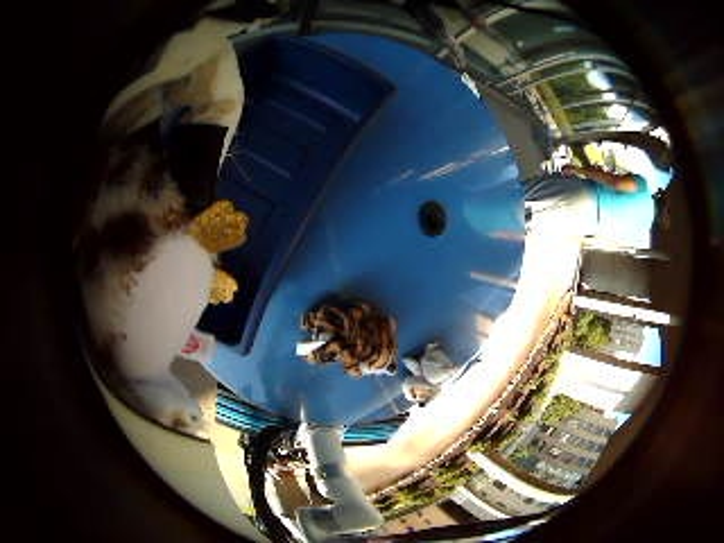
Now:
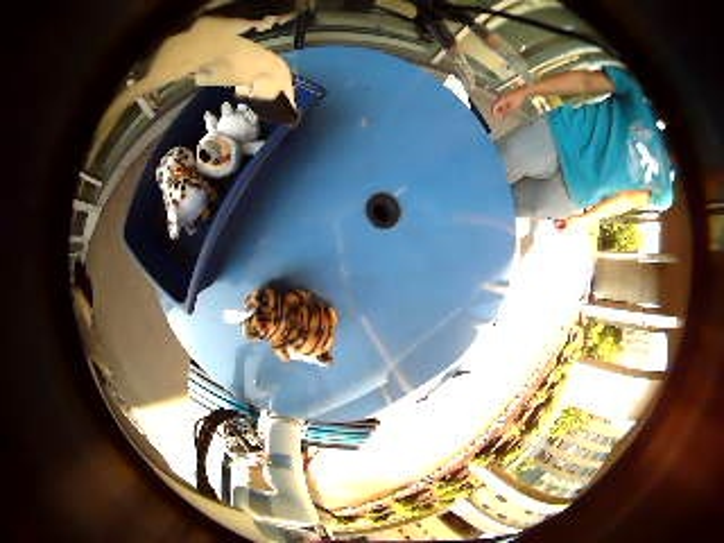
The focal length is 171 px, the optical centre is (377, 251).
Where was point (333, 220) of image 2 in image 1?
[389, 230]
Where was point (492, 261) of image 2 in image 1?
[510, 260]
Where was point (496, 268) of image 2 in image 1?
[512, 266]
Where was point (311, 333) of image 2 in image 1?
[383, 347]
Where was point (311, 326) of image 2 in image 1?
[382, 340]
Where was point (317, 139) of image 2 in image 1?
[368, 140]
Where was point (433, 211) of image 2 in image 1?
[469, 217]
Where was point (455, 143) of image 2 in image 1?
[484, 149]
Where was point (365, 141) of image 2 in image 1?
[413, 146]
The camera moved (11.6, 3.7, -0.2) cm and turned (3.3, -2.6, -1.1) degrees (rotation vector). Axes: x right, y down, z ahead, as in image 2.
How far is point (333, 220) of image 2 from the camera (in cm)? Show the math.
Same point in image 1: (389, 230)
Lens distortion: small
Corrected for the turn = (389, 230) rotated by (-3.3, 2.6, 1.1) degrees = (397, 240)
Parallax in x = 397 - 333 = 64 px
Pixels from centre = 397 - 377 = 20 px
Depth = (focal length × move right - pixels from centre × move ahead) / parallax = (171 × 11.6 - 20 × (-0.2)) / 64 = (1983.6 - (-4)) / 64 = 1987.6 / 64 = 31.1 cm
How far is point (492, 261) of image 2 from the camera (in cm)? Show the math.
Same point in image 1: (510, 260)
Lens distortion: too large to triangulate
Depth by eye ≈ 46.9 cm
